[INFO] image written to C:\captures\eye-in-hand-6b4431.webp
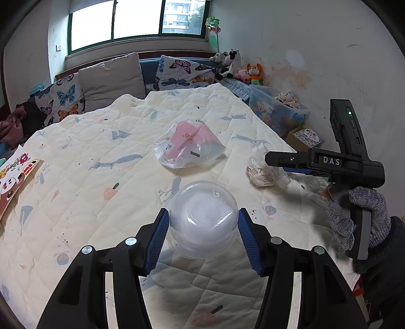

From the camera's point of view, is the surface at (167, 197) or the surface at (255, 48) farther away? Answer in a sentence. The farther one is the surface at (255, 48).
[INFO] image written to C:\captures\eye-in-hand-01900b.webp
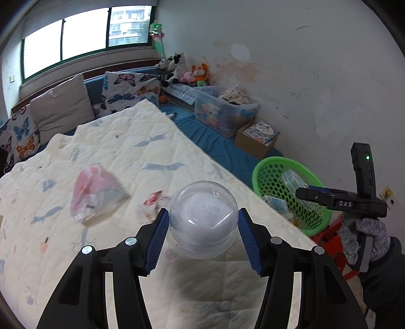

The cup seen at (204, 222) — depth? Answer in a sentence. It's roughly 12.7 cm from the lens.
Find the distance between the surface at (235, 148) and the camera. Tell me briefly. 93.3 cm, roughly.
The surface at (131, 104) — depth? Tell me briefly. Estimated at 119.3 cm.
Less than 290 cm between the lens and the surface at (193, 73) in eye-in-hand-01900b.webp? yes
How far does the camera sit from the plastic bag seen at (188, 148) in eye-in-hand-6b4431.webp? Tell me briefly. 22.9 cm.
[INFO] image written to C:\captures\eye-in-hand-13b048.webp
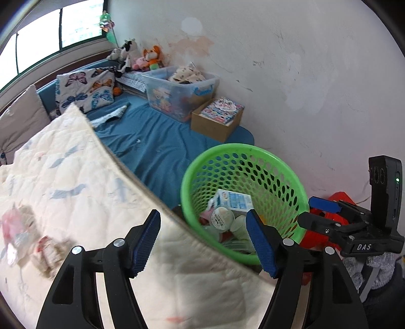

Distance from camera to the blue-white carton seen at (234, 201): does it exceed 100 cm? no
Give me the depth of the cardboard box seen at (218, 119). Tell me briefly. Estimated at 80.0 cm.
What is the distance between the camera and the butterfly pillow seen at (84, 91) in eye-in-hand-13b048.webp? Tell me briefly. Around 89.8 cm.
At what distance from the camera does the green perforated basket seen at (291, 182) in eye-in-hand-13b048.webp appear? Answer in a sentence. The depth is 32.4 cm.
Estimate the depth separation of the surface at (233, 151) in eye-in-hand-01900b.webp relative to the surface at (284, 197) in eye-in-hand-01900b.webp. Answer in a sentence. It's 38.5 cm farther away.
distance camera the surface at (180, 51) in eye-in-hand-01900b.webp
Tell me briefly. Around 132.6 cm.
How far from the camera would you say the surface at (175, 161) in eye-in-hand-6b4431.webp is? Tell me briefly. Depth: 22.6 cm.
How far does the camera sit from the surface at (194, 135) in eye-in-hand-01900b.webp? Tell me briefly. Estimated at 99.2 cm.
